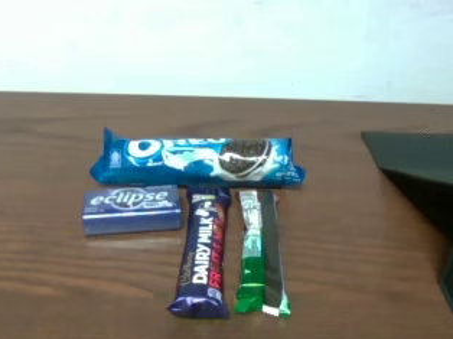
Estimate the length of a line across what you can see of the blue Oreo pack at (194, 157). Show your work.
Actual size ≈ 16.9 cm
Edge pixels: (101, 156), (292, 160)
Apparent size = √((292 − 101)² + (160 − 156)²) = 191 px
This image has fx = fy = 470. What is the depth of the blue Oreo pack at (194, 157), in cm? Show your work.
Distance = focal length × actual size ÷ apparent size = 470 × 16.9 ÷ 191 = 41.6 cm
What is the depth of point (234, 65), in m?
0.613
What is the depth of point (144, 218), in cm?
37.6
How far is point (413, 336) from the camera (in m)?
0.310
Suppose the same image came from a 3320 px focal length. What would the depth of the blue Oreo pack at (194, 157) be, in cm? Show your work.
Distance = focal length × actual size ÷ apparent size = 3320 × 16.9 ÷ 191 = 293.8 cm
